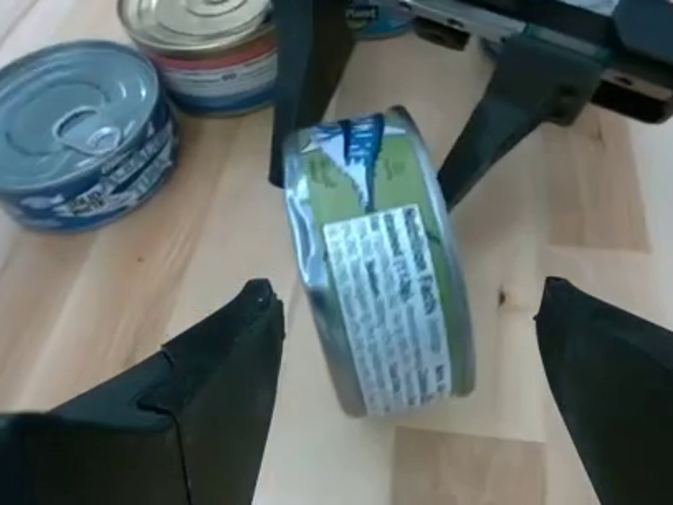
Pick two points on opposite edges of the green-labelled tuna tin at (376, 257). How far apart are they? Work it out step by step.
Real size: about 7.6 cm
Endpoints: (344, 120), (413, 410)
Apparent size = sqrt((413 - 344)^2 + (410 - 120)^2) = 298 px
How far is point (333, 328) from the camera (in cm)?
12.4
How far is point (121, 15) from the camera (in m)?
0.237
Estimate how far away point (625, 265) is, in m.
0.199
